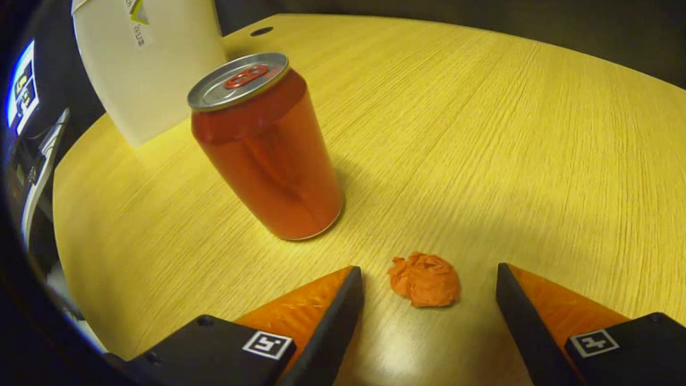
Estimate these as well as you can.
0.073 meters — is point 568,244 closer than that to the camera? Return JSON.
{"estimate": false}
Give the depth of point 592,52 relative to the camera. Measure in m. Return JSON.
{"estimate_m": 0.252}
Depth to point 313,249, please. Measure in m. Return JSON.
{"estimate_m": 0.181}
What's the camera's distance to point 241,17 (m)? Return JSON.
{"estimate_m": 0.567}
